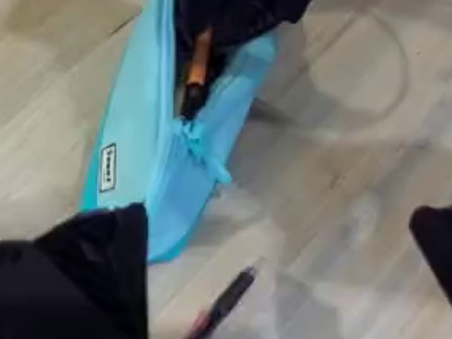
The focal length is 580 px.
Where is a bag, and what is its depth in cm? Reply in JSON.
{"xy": [159, 156], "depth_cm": 34.1}
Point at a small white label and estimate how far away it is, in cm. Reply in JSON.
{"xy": [107, 177], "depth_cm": 38.6}
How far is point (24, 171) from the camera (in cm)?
43.3
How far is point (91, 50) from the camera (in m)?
0.470
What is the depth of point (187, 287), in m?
0.413
